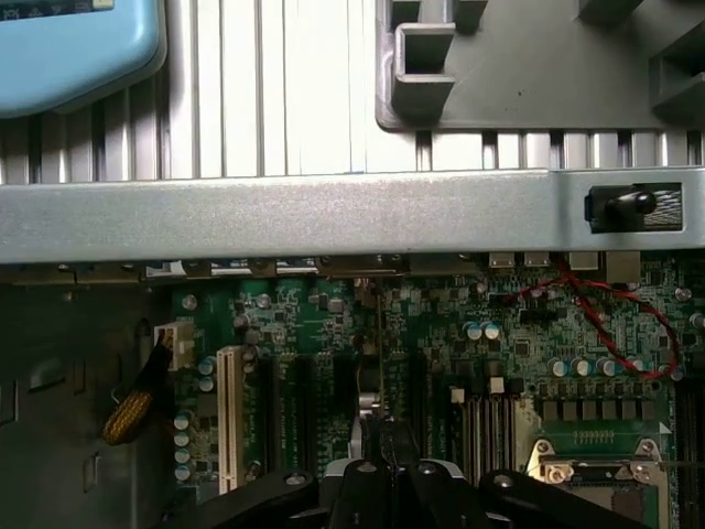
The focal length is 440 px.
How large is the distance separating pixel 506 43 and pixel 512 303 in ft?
0.503

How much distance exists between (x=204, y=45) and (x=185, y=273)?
19.1cm

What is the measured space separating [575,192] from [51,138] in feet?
0.984

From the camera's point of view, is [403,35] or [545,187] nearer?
[545,187]

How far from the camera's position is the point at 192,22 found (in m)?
0.264

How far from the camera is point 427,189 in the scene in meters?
0.087

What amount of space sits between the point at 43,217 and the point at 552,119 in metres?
0.255

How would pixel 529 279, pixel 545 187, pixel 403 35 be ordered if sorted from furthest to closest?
pixel 529 279, pixel 403 35, pixel 545 187

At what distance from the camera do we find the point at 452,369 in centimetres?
23.8

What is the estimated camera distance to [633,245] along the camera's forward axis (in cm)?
8.8

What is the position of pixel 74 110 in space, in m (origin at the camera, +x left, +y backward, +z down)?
(0.157, -0.243, -0.090)

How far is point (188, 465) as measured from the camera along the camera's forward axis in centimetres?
23.7

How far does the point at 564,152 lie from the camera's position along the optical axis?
0.257m

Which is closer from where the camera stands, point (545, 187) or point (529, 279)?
point (545, 187)

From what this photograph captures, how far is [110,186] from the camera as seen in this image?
8.9cm

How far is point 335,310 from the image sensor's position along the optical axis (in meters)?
0.239

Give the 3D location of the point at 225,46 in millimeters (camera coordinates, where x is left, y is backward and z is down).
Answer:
(77, -263, -136)
